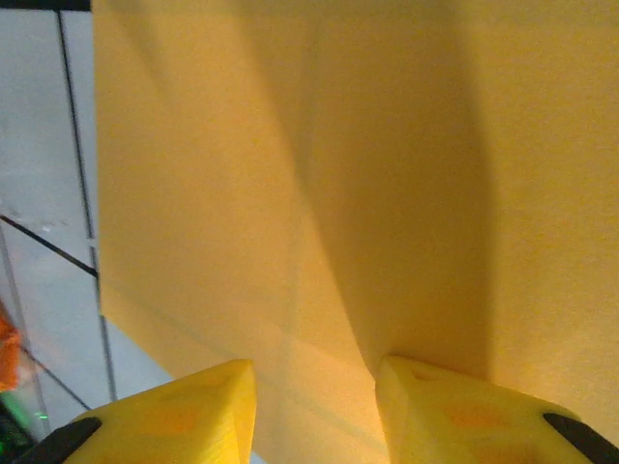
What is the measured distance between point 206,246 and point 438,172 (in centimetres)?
7.2

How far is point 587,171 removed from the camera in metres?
0.059

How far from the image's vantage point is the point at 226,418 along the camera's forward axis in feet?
0.221

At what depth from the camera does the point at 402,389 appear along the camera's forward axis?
73 millimetres

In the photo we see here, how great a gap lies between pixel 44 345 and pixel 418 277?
9.51 inches

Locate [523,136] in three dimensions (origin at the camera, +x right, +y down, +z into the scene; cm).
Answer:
(3.5, -1.6, 6.2)

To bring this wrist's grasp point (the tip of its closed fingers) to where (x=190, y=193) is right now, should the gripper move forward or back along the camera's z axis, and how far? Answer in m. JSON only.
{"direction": "forward", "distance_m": 0.020}

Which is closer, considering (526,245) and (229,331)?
(526,245)

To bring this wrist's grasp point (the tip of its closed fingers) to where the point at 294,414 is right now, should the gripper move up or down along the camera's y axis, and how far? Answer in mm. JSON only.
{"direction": "down", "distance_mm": 20}

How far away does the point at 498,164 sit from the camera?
66 millimetres

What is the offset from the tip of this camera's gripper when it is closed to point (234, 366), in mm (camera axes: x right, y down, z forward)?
(-18, -6, -9)

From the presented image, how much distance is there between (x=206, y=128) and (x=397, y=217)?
57mm

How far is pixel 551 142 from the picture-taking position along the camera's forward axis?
2.38 inches

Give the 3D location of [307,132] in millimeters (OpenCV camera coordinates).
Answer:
(0, -23, 85)

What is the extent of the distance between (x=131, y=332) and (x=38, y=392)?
168 millimetres

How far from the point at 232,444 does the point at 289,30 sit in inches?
3.28

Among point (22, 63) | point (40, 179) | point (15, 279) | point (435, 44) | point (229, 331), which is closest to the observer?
point (435, 44)

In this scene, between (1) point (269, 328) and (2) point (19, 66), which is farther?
(2) point (19, 66)

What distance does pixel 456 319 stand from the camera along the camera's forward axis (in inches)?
3.07

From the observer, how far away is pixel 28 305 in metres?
0.223

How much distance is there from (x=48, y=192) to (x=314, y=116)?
0.142 meters

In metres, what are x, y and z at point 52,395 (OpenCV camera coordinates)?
(-0.169, 0.105, 0.249)

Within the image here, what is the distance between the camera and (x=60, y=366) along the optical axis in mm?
224

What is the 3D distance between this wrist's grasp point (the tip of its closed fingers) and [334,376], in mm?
10

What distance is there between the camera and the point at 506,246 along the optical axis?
0.069 metres

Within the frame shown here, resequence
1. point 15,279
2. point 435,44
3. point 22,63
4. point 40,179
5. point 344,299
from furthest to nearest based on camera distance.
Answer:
point 15,279 > point 40,179 > point 22,63 > point 344,299 > point 435,44
